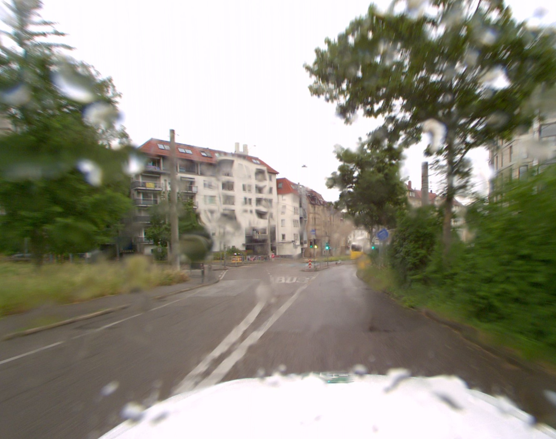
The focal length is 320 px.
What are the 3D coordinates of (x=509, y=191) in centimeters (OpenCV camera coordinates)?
(315, -39, 394)

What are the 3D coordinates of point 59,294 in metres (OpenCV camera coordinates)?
(-6.96, 2.47, 11.17)

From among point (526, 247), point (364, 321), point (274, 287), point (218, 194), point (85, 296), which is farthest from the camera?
point (218, 194)

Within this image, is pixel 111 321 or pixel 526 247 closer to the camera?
pixel 526 247

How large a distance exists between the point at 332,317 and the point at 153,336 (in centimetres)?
392

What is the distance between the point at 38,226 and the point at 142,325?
427 inches

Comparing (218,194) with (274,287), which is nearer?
(274,287)

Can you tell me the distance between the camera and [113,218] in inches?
652

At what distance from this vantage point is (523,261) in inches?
168

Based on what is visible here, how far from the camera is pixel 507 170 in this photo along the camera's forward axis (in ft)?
18.7

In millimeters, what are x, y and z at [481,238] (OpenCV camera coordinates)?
(3756, 325, 5340)

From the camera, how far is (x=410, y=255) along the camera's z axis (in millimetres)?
10956

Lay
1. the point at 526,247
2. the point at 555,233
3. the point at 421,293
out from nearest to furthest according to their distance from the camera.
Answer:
the point at 555,233 < the point at 526,247 < the point at 421,293

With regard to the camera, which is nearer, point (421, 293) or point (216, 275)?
point (421, 293)

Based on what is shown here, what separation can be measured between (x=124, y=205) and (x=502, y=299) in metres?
16.0

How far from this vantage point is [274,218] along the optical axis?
237 feet

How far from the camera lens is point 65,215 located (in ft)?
52.1

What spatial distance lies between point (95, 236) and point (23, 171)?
3.22 meters

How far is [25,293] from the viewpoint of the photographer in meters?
10.0

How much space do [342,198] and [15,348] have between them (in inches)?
635

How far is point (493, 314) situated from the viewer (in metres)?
5.83

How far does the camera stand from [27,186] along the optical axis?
14.5 m

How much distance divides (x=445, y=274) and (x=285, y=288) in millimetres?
8125
